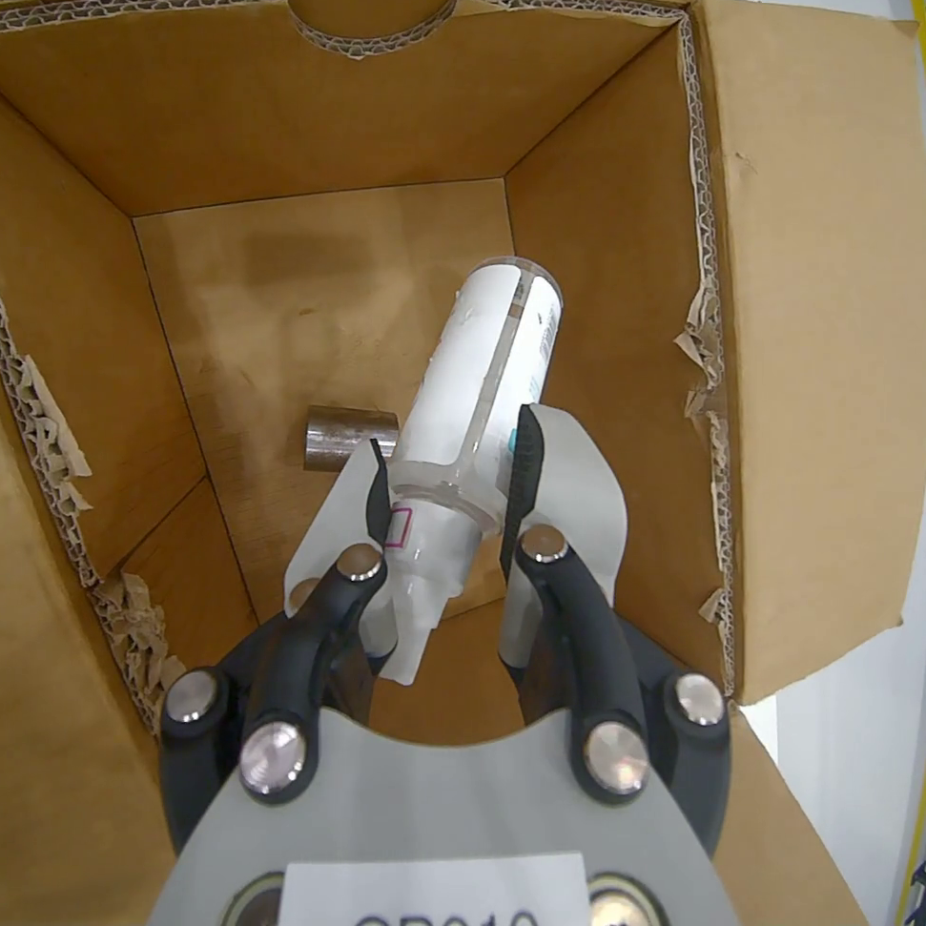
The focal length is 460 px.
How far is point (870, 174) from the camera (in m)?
0.178
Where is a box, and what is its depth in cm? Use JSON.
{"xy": [197, 182], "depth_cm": 21.3}
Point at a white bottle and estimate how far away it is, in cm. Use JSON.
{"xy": [452, 459], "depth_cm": 11.5}
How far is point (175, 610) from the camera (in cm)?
17.7
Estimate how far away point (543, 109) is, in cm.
20.8
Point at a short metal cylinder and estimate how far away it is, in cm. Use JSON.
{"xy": [333, 431], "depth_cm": 25.3}
